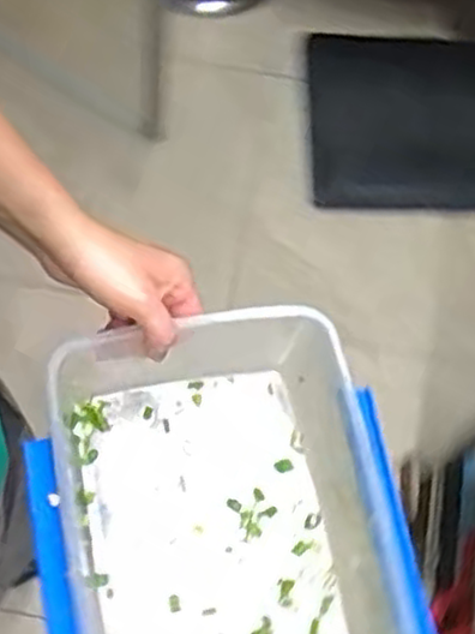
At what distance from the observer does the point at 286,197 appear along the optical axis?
5.959 feet

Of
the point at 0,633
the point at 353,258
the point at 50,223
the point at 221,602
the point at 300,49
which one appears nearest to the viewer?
the point at 50,223

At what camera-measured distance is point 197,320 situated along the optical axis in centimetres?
57.5

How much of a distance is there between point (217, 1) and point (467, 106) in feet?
1.969

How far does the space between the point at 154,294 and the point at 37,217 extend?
88 mm

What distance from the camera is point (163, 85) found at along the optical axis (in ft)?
6.325

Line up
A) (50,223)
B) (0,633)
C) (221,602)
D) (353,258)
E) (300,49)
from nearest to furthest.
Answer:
(50,223)
(221,602)
(0,633)
(353,258)
(300,49)

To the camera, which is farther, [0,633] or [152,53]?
[152,53]

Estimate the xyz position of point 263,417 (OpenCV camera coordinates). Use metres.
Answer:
(0.020, 0.077, 0.652)

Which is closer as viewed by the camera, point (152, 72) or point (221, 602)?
point (221, 602)

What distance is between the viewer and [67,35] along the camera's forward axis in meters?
1.846

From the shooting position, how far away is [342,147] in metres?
1.834

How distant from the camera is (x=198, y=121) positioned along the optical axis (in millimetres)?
1880

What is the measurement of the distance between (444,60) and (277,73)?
37.6 centimetres

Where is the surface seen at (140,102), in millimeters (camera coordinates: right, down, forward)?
(-208, -453, 1852)

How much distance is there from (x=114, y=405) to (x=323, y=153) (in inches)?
51.23

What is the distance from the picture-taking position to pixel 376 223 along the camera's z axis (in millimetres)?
1768

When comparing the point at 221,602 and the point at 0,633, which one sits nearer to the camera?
the point at 221,602

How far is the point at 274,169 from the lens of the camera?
72.56 inches

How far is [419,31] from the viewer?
206.6 centimetres

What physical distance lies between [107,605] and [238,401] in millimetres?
183

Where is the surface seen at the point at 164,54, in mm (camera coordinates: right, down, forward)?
(-162, -571, 1924)

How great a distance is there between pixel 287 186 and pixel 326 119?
16.7cm
